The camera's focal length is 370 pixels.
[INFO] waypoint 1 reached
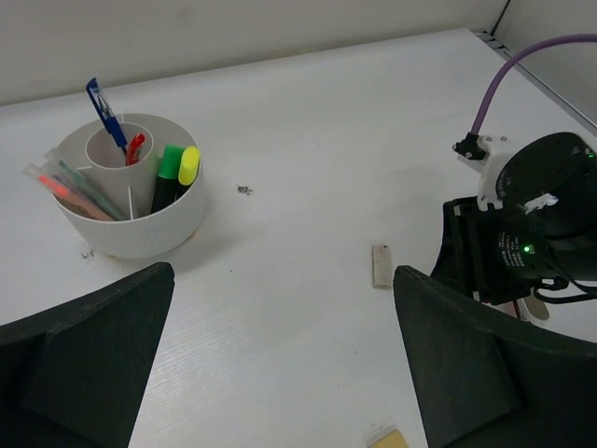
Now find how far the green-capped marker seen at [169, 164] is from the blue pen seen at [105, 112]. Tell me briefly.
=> Estimated: 7.5 cm.
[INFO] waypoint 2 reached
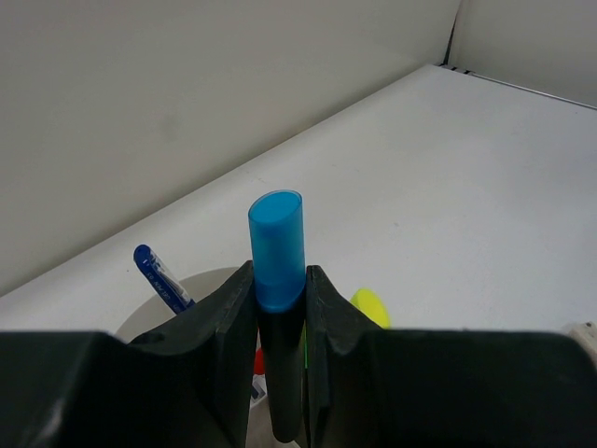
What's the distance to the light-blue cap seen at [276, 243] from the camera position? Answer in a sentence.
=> Its depth is about 10.8 cm.
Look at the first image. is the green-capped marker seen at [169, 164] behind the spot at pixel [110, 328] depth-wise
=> Yep.
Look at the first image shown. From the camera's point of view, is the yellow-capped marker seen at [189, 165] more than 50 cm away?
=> Nope.
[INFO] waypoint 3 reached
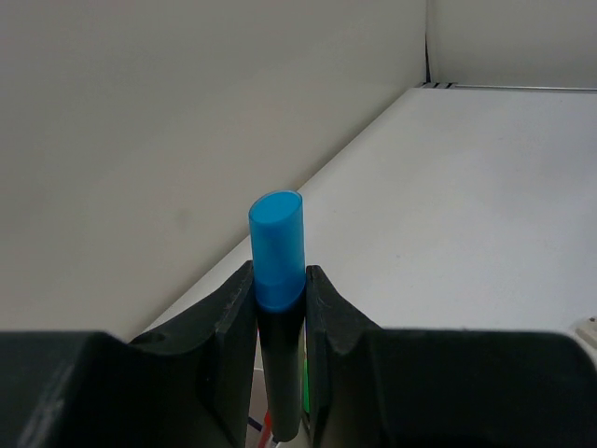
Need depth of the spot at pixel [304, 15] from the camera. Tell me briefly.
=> Estimated at 52.0 cm.
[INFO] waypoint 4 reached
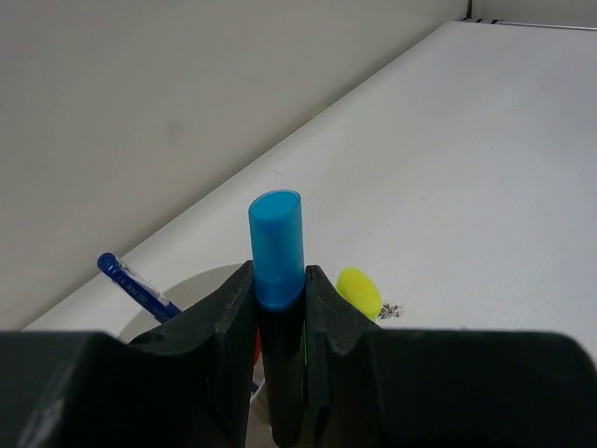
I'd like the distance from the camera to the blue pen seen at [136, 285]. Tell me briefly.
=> About 15.9 cm.
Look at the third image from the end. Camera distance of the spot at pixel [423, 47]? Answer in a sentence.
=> The spot at pixel [423, 47] sits about 73.2 cm away.
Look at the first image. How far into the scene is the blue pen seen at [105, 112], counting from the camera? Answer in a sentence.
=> It's 34.4 cm away.
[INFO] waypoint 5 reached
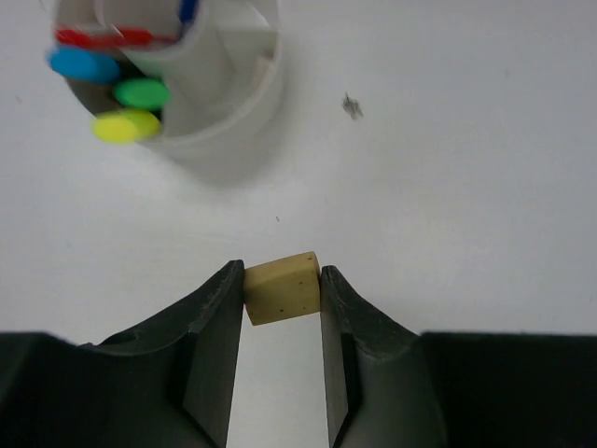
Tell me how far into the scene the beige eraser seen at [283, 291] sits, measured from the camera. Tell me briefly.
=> 13.7 cm from the camera.
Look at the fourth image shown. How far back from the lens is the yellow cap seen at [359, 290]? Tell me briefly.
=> Looks like 17.0 cm.
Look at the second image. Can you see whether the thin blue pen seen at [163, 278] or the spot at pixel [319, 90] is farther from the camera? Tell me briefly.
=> The spot at pixel [319, 90].
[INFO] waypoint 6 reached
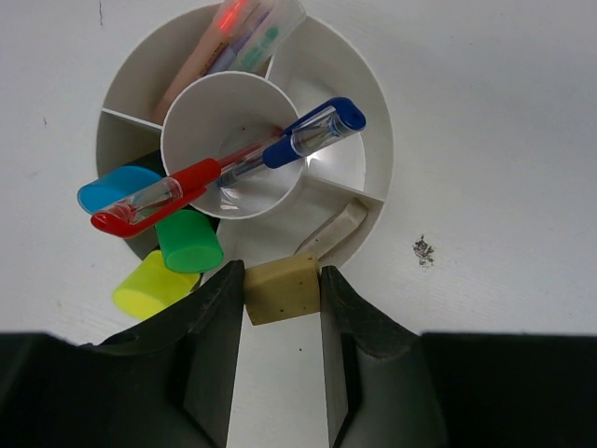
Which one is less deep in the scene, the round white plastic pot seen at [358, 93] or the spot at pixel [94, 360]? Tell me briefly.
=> the spot at pixel [94, 360]
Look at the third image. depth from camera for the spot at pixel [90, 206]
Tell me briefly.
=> 36.4 cm or so.
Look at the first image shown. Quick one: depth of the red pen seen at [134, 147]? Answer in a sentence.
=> That's 36.1 cm.
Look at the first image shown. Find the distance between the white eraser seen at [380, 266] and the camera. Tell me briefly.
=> Roughly 42.8 cm.
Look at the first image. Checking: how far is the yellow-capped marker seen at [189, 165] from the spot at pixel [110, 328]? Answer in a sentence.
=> I'd say 25.0 cm.
